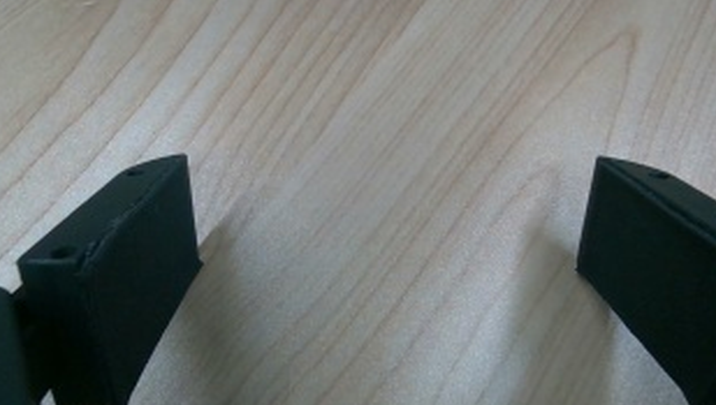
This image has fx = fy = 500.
Can you measure point (413, 357) to point (612, 61) (cm)?
Answer: approximately 9.0 cm
How far from the camera would you say point (413, 357) is (cm)?
Answer: approximately 9.7 cm
Based on this photo, what's the distance between point (429, 174) and point (575, 28) (cm)?
Answer: approximately 6.0 cm
